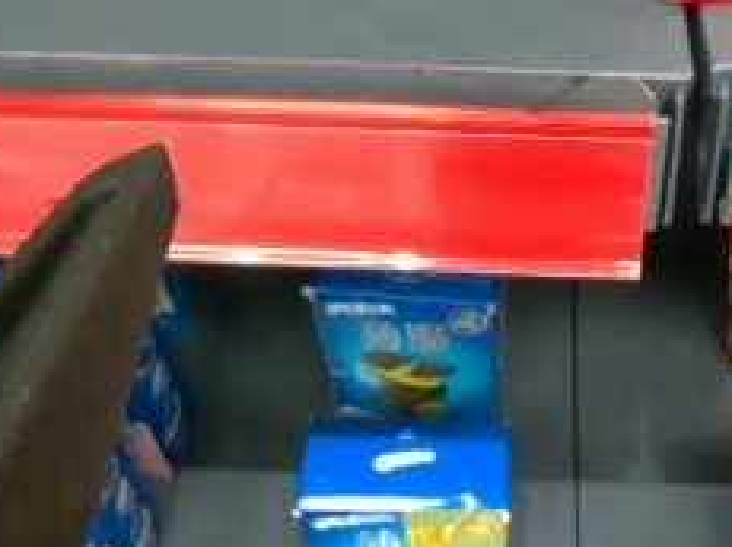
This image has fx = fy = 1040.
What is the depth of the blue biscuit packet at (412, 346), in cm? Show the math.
Physical size ~ 9.6 cm
Edge pixels: (323, 346), (498, 346)
Size in pixels = 498 - 323 = 175 px
Distance = focal length * physical size / size in pixels = 1040 * 9.6 / 175 = 57.1 cm
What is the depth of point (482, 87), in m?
0.237
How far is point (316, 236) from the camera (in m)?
0.247
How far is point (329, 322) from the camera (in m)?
0.557
